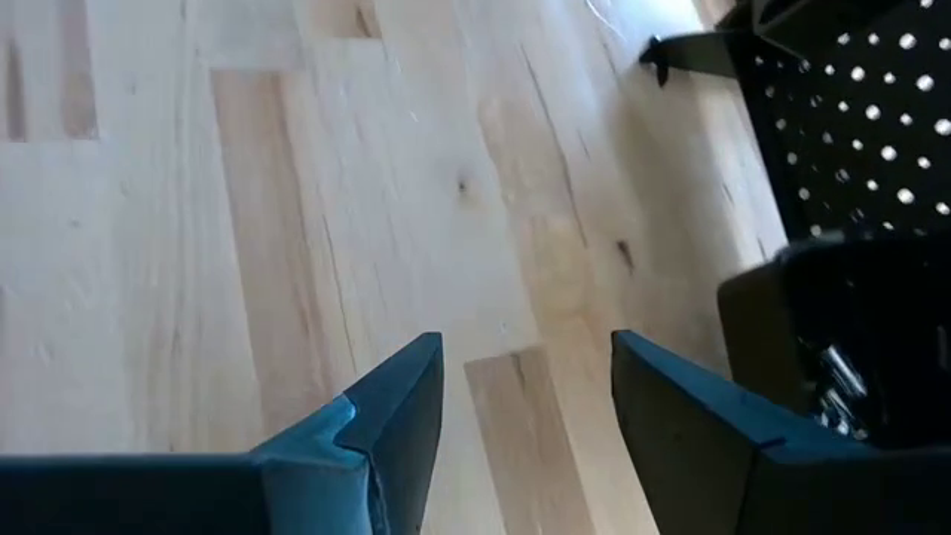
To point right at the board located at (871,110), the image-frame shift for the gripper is up.
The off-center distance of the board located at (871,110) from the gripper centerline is 20.7 cm right.
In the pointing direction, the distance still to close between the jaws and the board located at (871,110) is 18.8 cm.
